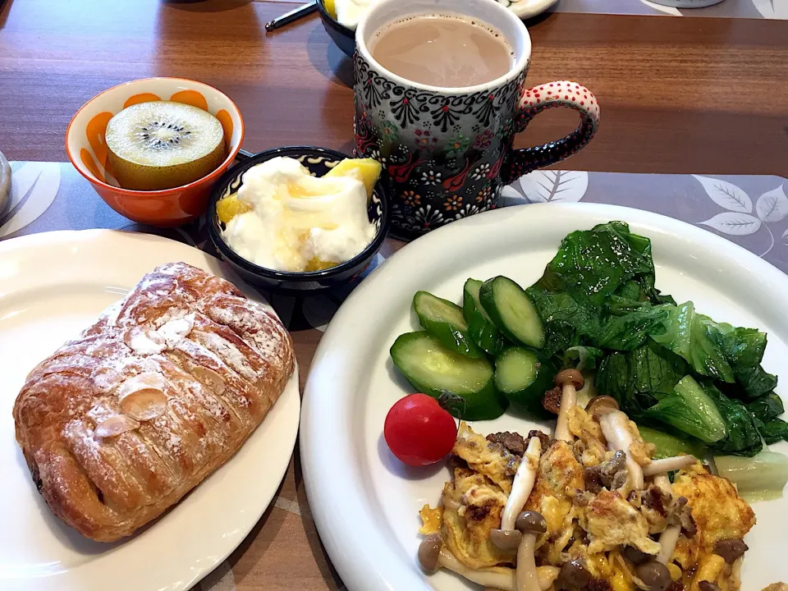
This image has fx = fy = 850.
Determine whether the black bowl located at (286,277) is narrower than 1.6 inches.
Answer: no
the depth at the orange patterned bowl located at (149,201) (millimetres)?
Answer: about 442 millimetres
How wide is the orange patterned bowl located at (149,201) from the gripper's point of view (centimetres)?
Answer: about 9.4 centimetres
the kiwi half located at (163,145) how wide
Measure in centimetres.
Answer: about 6.2 centimetres
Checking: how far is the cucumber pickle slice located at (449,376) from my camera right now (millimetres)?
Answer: about 418 millimetres
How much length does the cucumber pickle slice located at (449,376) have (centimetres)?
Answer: about 6.4 centimetres
